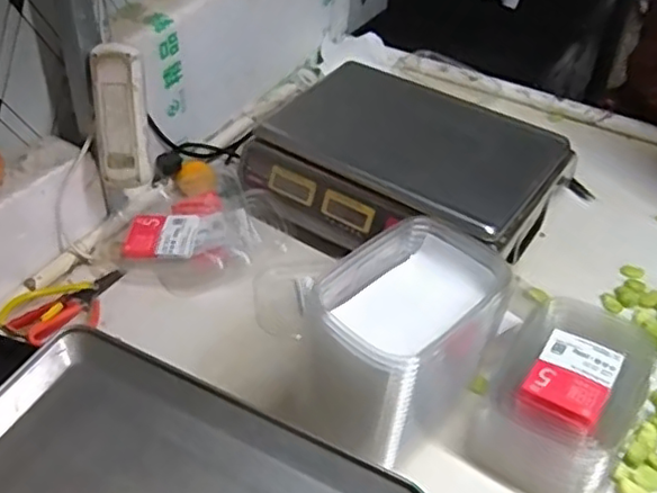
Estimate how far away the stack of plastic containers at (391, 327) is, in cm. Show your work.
Edges: (445, 225), (332, 443)
Physical span ≈ 21.8 cm
Span in pixels = √((445 - 332)² + (443 - 225)²) = 246 px
Focal length ≈ 680 px
Distance = focal length · physical span / span in pixels = 680 · 21.8 / 246 = 60.3 cm
